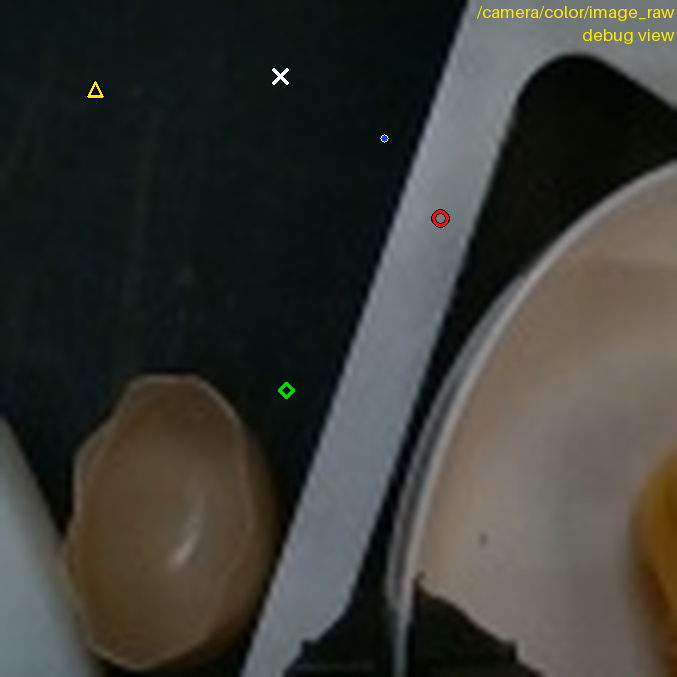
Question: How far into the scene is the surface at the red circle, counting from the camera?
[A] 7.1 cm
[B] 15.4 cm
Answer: B

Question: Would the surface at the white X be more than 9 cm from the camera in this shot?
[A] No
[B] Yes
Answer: B

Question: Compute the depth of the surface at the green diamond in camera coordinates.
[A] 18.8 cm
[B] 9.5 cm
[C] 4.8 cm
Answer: A

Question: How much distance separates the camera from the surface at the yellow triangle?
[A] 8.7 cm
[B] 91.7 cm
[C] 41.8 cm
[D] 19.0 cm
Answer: D

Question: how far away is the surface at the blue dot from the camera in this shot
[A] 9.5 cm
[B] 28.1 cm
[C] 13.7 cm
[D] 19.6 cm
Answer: D

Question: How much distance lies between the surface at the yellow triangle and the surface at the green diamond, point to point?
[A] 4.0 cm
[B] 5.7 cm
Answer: B

